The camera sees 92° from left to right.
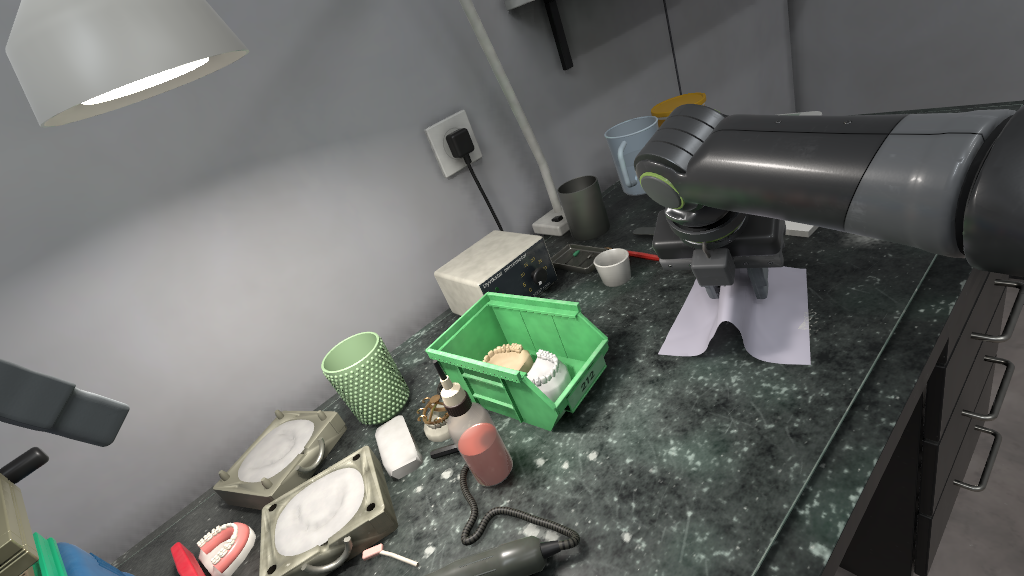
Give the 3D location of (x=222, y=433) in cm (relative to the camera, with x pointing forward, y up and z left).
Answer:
(67.0, -19.7, 39.1)

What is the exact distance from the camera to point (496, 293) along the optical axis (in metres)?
0.625

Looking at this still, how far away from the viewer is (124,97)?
0.369 meters

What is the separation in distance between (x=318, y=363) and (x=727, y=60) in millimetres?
1246

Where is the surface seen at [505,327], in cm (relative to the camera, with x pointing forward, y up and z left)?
(64.4, -5.1, 0.8)

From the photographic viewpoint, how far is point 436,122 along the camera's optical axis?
796 mm

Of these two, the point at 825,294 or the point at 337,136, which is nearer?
the point at 825,294

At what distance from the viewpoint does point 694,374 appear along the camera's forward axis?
51.0 cm

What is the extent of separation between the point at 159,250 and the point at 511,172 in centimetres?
55.2

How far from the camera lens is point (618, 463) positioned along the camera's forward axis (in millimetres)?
452

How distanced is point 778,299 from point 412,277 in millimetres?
531

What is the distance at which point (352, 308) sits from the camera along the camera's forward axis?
0.758 m

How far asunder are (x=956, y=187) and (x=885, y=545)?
92.0 centimetres

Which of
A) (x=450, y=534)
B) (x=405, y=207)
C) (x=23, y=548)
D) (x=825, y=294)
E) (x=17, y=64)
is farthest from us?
(x=405, y=207)

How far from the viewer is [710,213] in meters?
0.413

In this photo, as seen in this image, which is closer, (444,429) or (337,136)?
(444,429)

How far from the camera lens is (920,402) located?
2.185 ft

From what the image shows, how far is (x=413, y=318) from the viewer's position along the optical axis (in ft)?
2.720

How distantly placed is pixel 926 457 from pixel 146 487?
41.67 inches

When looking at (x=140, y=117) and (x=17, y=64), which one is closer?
(x=17, y=64)

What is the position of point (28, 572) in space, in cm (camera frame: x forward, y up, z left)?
(39.0, -22.4, 38.0)

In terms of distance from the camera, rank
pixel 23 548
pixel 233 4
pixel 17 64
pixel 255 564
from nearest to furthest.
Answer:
pixel 17 64, pixel 23 548, pixel 255 564, pixel 233 4

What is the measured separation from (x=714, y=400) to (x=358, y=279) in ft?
1.728
